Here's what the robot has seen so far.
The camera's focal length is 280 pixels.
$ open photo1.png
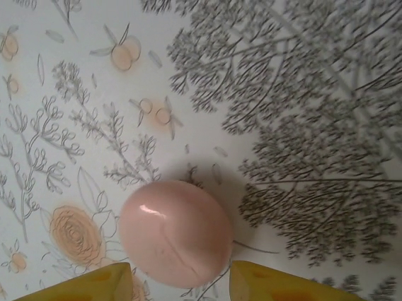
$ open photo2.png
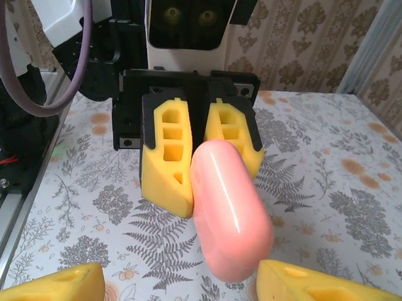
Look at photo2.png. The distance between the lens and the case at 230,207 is 10.5 centimeters.
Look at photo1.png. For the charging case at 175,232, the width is 4.6 centimeters.
